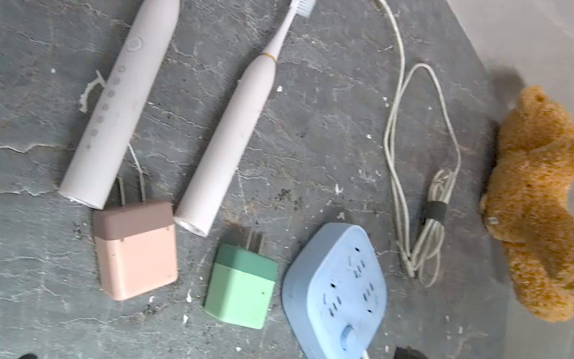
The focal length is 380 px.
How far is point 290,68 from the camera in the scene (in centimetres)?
33.3

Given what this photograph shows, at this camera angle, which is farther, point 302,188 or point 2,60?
point 302,188

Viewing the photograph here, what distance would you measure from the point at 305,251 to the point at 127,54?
205 millimetres

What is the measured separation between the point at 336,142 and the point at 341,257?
0.106m

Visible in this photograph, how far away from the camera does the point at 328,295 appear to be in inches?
12.43

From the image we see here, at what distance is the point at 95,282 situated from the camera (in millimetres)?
207

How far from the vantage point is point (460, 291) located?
581mm

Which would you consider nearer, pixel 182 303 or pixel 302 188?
pixel 182 303

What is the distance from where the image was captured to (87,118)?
0.204 metres

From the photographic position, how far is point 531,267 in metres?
0.622

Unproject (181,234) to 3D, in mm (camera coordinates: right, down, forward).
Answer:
(-72, 34, 250)

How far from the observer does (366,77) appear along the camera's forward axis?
41.9 centimetres

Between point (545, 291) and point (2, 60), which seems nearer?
point (2, 60)

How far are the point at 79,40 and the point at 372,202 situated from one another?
0.317m

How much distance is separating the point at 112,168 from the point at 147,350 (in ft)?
0.367

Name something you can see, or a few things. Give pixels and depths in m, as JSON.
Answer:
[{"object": "green adapter", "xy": [240, 287], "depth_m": 0.254}, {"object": "pink adapter", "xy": [136, 251], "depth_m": 0.199}]

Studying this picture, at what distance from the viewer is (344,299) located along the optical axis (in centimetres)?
33.1

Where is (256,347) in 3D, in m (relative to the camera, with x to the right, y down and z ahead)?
(-0.026, 0.120, 0.300)
